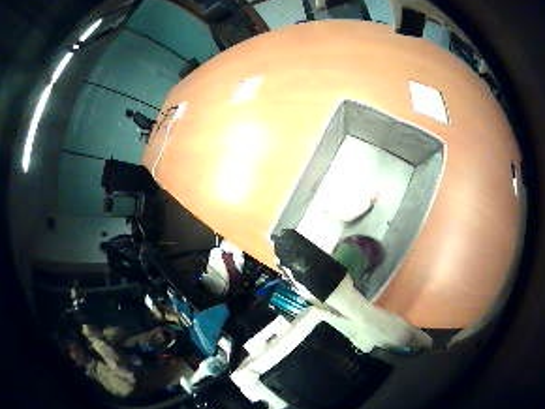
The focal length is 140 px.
Question: distance camera pixel (209, 274)
A rough figure will do.
Answer: 111 centimeters.

Question: Any idea how far pixel (211, 321) is from pixel (267, 77)? A rough figure will do.
Answer: 108 centimeters.

Question: How much more depth does pixel (171, 169) have than pixel (250, 242)? A rough figure will do.
Answer: 37 centimeters.

Question: Find the depth of pixel (267, 77). A rough figure will do.
Answer: 52 centimeters.

Question: What's farther from the viewpoint: pixel (378, 248) or pixel (211, 321)?
Answer: Pixel (211, 321).

Question: Estimate the distance between the camera and pixel (386, 226). A rough figure will do.
Answer: 30 centimeters.

